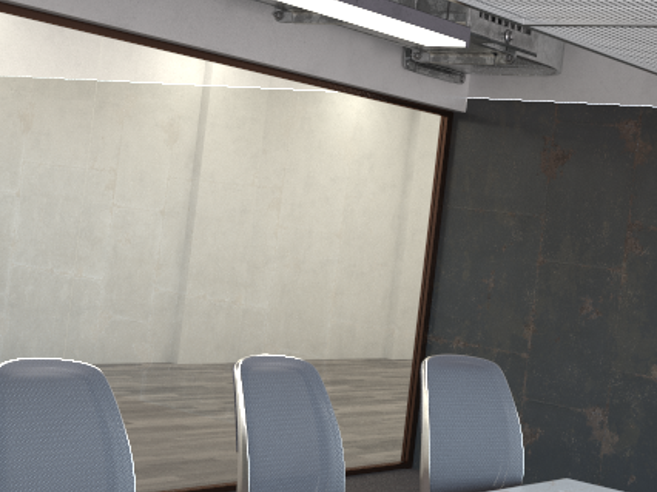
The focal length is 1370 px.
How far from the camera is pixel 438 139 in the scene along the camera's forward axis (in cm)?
922

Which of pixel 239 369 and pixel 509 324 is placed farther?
pixel 509 324

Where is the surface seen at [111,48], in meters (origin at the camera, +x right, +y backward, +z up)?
(-1.09, -6.87, 0.99)

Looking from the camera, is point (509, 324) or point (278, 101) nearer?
point (278, 101)

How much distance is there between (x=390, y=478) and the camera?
887 cm

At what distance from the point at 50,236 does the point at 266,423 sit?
2.73 metres

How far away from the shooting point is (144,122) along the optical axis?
23.3ft

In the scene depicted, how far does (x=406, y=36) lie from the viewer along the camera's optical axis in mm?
5886

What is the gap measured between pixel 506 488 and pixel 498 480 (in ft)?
0.18

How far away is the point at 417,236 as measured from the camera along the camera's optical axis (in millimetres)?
9144

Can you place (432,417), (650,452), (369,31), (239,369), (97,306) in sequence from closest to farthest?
(239,369), (432,417), (97,306), (369,31), (650,452)

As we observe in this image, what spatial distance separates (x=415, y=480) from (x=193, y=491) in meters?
1.82

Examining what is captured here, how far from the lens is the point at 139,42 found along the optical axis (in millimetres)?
6970

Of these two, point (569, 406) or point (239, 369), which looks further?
point (569, 406)

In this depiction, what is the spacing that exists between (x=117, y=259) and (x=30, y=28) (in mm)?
1294

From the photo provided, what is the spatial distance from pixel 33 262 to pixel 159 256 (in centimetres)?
84

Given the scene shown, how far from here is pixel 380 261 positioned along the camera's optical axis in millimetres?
8845

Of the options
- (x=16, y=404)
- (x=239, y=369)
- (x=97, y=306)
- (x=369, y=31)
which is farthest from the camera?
(x=369, y=31)

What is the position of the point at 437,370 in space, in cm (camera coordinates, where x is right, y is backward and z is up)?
(41, -512, -47)

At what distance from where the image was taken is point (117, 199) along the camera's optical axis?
702 cm

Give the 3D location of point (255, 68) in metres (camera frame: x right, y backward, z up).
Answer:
(-0.41, -7.67, 1.00)

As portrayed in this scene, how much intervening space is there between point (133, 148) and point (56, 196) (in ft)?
1.80

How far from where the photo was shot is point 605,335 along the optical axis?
27.9ft
